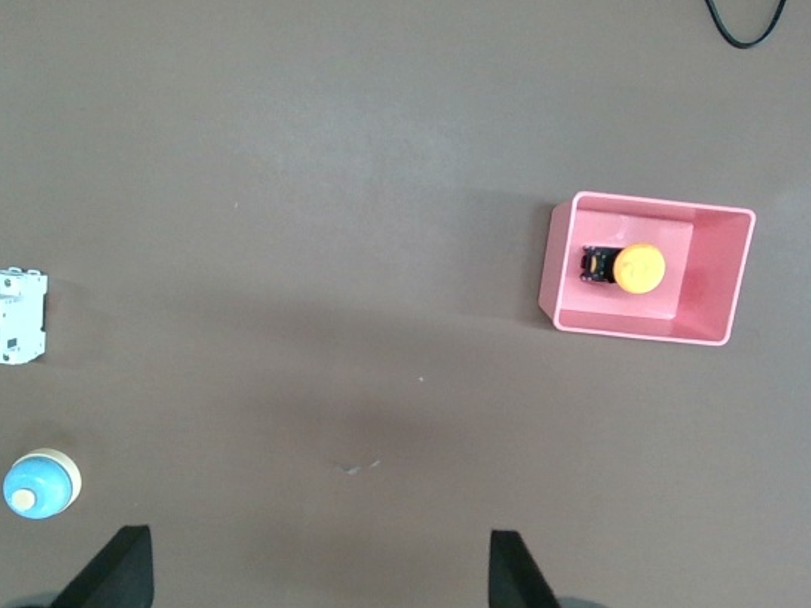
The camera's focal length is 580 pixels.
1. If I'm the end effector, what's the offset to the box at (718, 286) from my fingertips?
31 centimeters right, 6 centimeters up and 32 centimeters forward.
